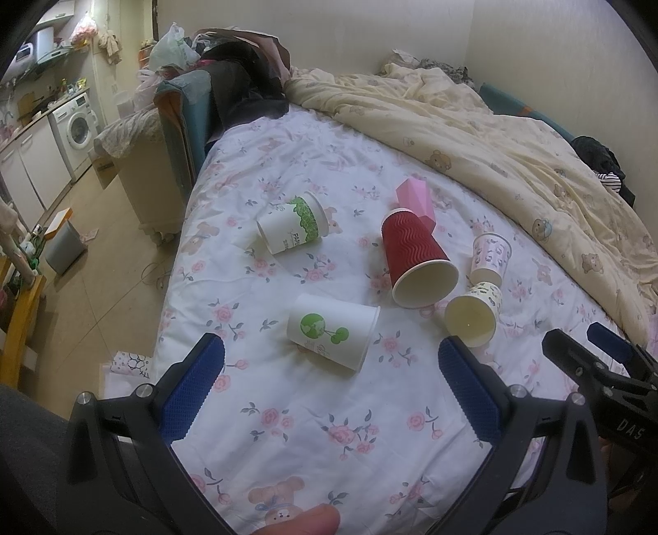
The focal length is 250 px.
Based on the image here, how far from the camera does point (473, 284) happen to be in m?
0.345

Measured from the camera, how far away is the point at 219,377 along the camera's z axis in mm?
225

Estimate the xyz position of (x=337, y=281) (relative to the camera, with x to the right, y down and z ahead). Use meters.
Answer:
(0.009, 0.023, 0.332)

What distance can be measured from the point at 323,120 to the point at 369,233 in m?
0.539

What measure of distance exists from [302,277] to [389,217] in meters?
0.151

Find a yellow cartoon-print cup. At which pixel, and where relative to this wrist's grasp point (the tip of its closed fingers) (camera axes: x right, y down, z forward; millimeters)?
(473, 315), offset (169, 25, 132)

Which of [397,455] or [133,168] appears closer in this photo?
[397,455]

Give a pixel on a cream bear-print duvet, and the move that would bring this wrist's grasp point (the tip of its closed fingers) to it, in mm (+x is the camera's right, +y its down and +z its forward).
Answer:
[493, 136], offset (580, -491, 550)

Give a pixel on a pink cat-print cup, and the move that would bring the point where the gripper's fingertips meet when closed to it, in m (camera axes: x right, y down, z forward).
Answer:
(489, 257), offset (0.234, -0.045, 0.191)

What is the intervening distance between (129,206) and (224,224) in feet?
4.251

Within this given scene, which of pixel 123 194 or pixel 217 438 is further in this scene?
pixel 123 194

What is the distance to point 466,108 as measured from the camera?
91.6cm

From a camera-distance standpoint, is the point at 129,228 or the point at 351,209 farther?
the point at 129,228

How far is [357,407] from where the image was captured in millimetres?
227

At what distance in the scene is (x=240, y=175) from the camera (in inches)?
17.82

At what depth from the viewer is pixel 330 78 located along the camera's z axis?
939 millimetres

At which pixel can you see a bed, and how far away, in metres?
(329, 432), 0.205 metres

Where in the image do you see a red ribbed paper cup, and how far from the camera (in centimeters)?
(415,255), 28.1 centimeters

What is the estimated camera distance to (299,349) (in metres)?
0.265

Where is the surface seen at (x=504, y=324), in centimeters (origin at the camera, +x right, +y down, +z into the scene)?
(25.5, 8.9, 30.2)

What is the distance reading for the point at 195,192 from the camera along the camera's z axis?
43.9cm

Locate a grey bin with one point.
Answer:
(66, 245)

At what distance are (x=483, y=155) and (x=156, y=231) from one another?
118.9cm
